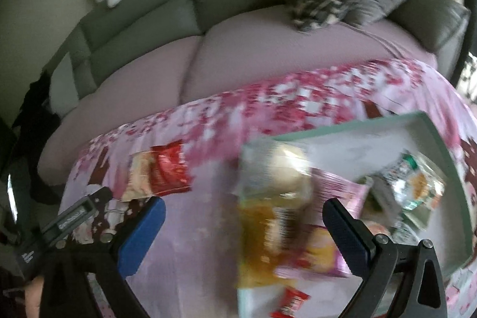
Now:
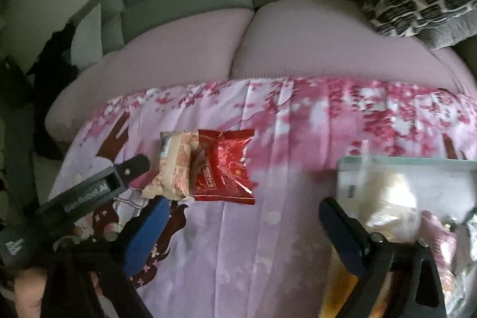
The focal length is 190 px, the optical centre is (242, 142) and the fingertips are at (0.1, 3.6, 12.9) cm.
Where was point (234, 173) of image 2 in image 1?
[176, 171]
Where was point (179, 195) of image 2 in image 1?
[145, 194]
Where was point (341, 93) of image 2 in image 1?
[257, 95]
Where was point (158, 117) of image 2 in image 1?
[128, 145]
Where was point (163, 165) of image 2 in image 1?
[131, 175]
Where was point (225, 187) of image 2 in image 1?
[170, 182]
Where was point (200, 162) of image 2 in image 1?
[153, 168]
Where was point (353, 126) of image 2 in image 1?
[264, 119]
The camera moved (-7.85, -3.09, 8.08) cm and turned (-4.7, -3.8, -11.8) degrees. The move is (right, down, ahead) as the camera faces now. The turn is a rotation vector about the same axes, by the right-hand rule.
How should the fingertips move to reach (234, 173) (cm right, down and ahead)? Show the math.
Match in image 1: (176, 171)
Lens distortion: too large to triangulate
Estimated depth ~ 19.3 cm
Right of the camera = (x - centre x) * depth / focal length = (234 - 242) * 19.3 / 190 = -0.8 cm
Down from the camera = (y - centre y) * depth / focal length = (173 - 142) * 19.3 / 190 = 3.1 cm
Offset = (right, down, depth) - fingertips = (-0.8, 3.1, 19.3) - (0.1, 3.6, 12.9) = (-0.9, -0.5, 6.4) cm
Is that point where the fingertips would close? no
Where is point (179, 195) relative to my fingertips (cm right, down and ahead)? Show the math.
Match in image 1: (145, 194)
Lens distortion: large, but it has little effect on this depth
Corrected for the turn = (145, 194) rotated by (4.7, 3.8, 11.8) degrees = (155, 158)
Parallax in y = 158 - 195 = -37 px
Pixels from centre = 158 - 142 = 16 px
Depth = (focal length * move down - pixels from centre * move ahead) / parallax = (190 * (-3.09) - 16 * 8.08) / (-37) = (-587.1 - 129.28) / (-37) = -716.38 / (-37) = 19.4 cm
Right of the camera ~ -6.9 cm
Down from the camera ~ 5.7 cm
Offset = (right, down, depth) - fingertips = (-6.9, 5.7, 19.4) - (0.1, 3.6, 12.9) = (-7.0, 2.1, 6.5) cm
Is that point where the fingertips would close? no
